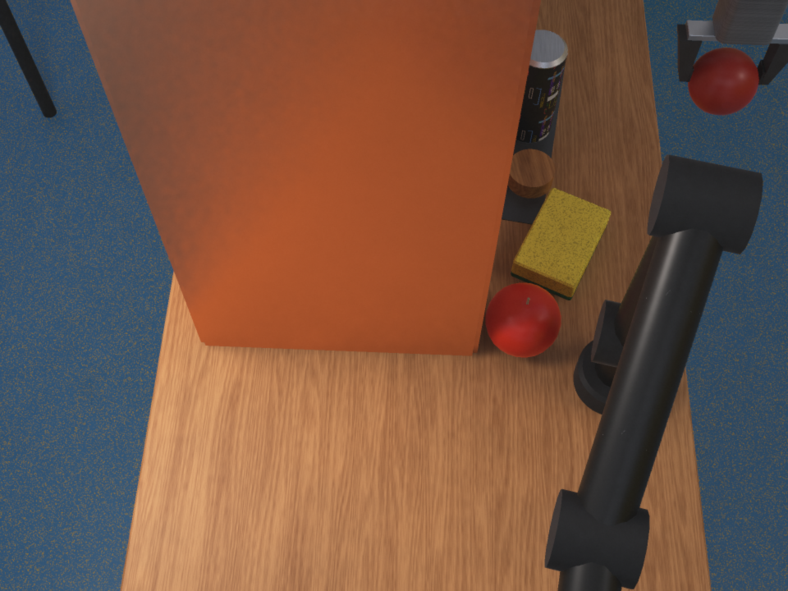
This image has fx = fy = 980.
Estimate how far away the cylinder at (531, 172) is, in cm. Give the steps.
Physical span ≈ 5.7 cm
Opposite edges: (527, 197), (536, 149)
Span in the image = √((536 − 527)² + (197 − 149)²) = 49 px
Distance from the camera = focal length × physical span ÷ span in the image = 980 × 5.7 ÷ 49 = 114.0 cm
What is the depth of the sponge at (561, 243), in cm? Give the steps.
Physical span ≈ 6.9 cm
Opposite edges: (530, 228), (590, 257)
Span in the image = √((590 − 530)² + (257 − 228)²) = 67 px
Distance from the camera = focal length × physical span ÷ span in the image = 980 × 6.9 ÷ 67 = 100.9 cm
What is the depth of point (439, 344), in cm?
98.1
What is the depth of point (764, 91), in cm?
205.3
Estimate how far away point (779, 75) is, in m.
2.074
